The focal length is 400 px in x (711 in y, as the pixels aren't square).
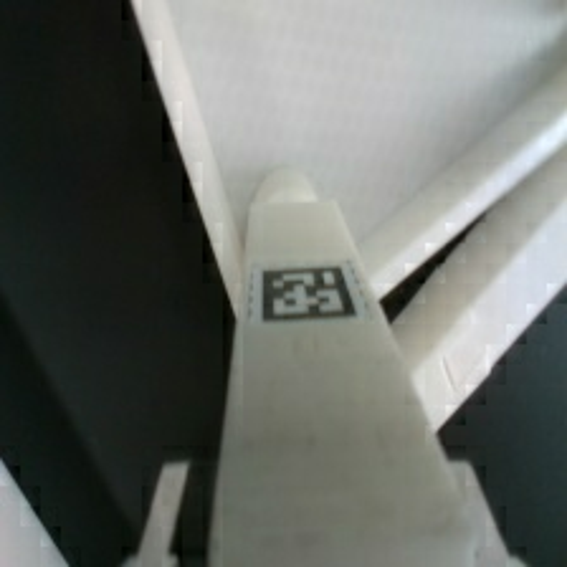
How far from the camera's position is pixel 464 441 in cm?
21.3

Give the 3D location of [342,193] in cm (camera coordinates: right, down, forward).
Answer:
(2.5, -2.2, 18.1)

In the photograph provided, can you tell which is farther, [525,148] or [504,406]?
[504,406]

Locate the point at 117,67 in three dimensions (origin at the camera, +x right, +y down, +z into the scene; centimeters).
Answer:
(-7.0, -4.9, 16.5)

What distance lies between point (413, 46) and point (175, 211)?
0.365ft

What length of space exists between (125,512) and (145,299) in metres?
0.07

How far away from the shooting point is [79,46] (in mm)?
162

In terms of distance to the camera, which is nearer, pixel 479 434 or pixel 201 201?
pixel 201 201

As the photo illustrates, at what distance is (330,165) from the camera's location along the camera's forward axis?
178mm

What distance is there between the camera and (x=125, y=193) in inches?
6.86

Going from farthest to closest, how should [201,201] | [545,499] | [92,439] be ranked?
[545,499]
[92,439]
[201,201]

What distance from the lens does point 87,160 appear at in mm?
170

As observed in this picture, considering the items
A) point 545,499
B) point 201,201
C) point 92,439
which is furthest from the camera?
point 545,499

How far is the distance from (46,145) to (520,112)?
0.21 m

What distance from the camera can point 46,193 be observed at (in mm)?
171

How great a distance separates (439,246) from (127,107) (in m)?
0.14

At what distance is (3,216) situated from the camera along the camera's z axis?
0.561ft

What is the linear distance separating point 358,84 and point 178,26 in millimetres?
76

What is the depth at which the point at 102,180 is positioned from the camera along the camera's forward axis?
17.2 cm

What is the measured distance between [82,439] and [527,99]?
22.5cm

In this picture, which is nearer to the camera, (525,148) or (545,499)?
(525,148)

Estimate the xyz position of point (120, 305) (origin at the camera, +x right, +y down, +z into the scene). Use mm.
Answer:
(-76, 7, 183)

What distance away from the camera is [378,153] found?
0.18 m
